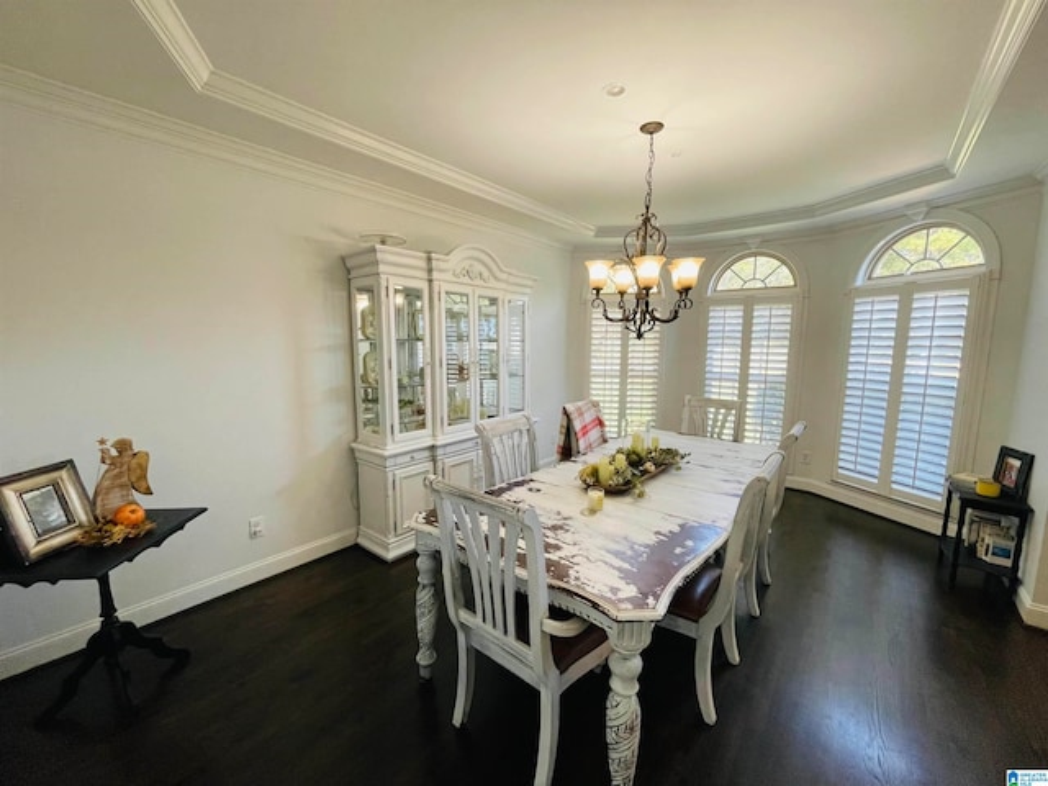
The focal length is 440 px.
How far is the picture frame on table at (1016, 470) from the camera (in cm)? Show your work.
Edges: (1019, 449), (1007, 497)
True size ≈ 31.0 cm
Size in the image = sqrt((1019 - 1007)^2 + (497 - 449)^2) = 49 px
Distance from the camera = focal length * true size / size in the image = 440 * 31.0 / 49 = 278.4 cm
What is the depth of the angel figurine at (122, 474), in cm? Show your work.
Edges: (108, 439), (108, 521)
True size ≈ 38.1 cm
Size in the image = 521 - 439 = 82 px
Distance from the camera = focal length * true size / size in the image = 440 * 38.1 / 82 = 204.4 cm
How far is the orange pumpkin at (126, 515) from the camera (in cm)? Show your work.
Edges: (112, 517), (146, 516)
True size ≈ 14.8 cm
Size in the image = sqrt((146 - 112)^2 + (517 - 516)^2) = 34 px
Distance from the camera = focal length * true size / size in the image = 440 * 14.8 / 34 = 191.5 cm
